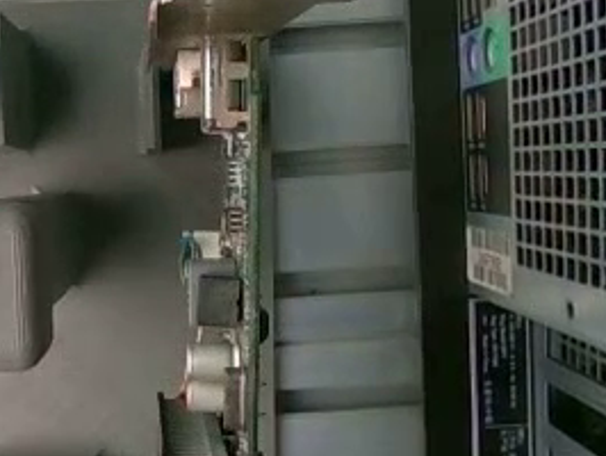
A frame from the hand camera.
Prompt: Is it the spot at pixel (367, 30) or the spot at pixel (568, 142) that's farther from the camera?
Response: the spot at pixel (367, 30)

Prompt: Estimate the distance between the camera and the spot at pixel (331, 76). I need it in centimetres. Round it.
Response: about 30 cm

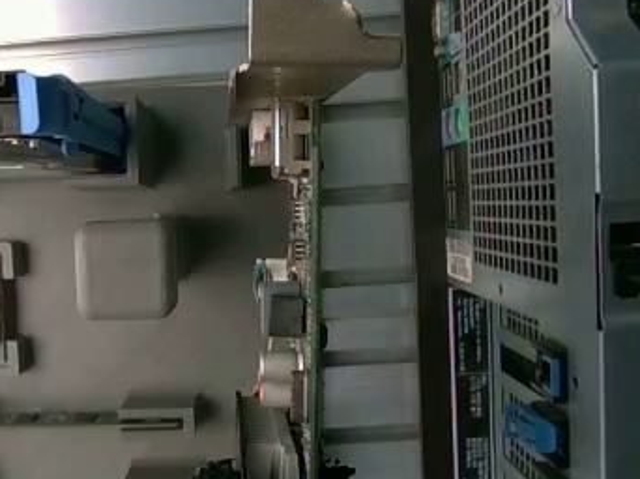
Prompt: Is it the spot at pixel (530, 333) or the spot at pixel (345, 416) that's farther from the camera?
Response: the spot at pixel (345, 416)

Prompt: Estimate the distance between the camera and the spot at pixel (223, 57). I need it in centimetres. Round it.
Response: about 35 cm

